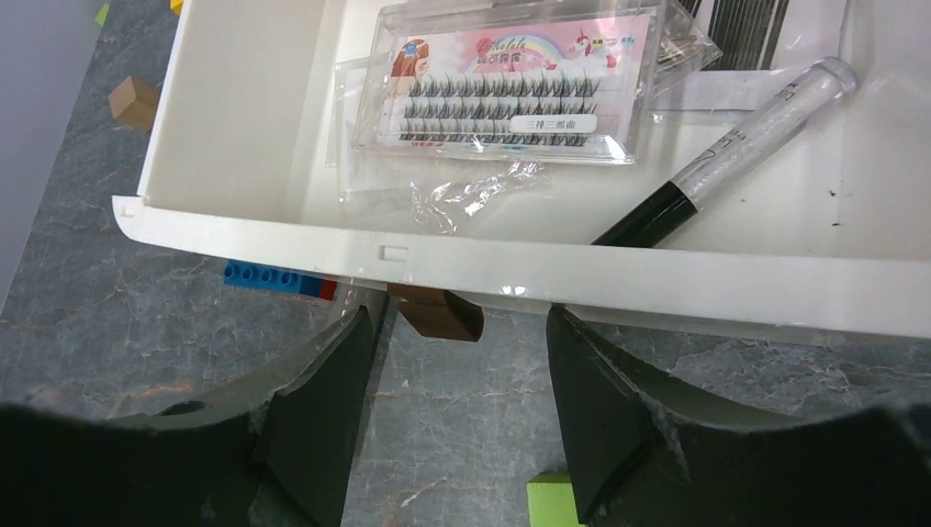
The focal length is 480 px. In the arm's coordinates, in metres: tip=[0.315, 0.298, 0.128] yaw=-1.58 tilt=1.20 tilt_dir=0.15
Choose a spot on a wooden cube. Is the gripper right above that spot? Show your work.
Wooden cube: pixel (134, 98)
Going straight down, the gripper lands at: (458, 318)
Offset right in the picture ≈ -0.336 m
Offset up in the picture ≈ 0.225 m
Picture right, in the arm's axes = (cos(yaw), sin(yaw)) = (cos(-1.58), sin(-1.58)) = (-0.009, -1.000)
Picture up, in the arm's axes = (-sin(yaw), cos(yaw)) = (1.000, -0.009)
Move = offset right · picture right + offset up · picture up = -0.336 · (-0.009, -1.000) + 0.225 · (1.000, -0.009) = (0.228, 0.334) m
Goal = tip + move = (0.315, 0.298) + (0.228, 0.334) = (0.543, 0.632) m
Distance to move = √(0.228² + 0.334²) = 0.404 m
Lined up (within 0.02 m)? 0.404 ≥ 0.02, so no
